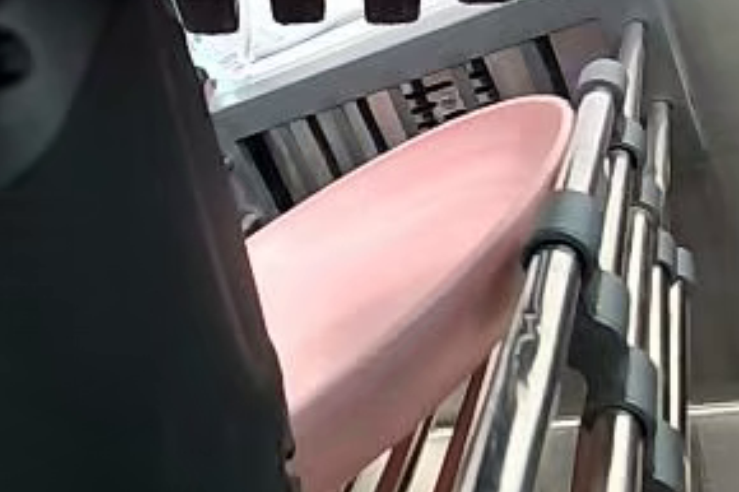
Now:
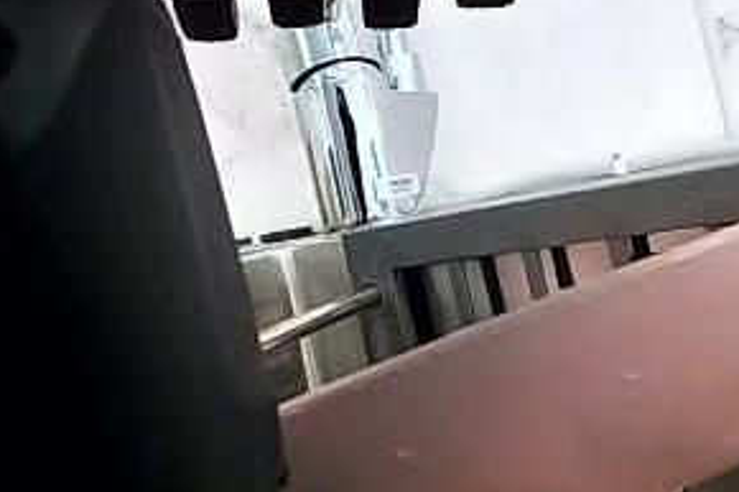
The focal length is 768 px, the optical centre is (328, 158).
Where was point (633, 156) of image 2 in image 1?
out of view
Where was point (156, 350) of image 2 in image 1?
on the gripper
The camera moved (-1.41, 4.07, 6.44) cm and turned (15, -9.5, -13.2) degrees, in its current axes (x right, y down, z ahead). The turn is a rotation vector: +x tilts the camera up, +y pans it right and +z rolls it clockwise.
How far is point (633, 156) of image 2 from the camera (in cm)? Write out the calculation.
Same point in image 1: out of view, so can't triangulate
Depth by eye ~ 37.3 cm
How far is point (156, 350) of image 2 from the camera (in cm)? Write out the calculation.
Same point in image 1: it moves with the camera, so can't triangulate
Depth by eye ~ 6.4 cm
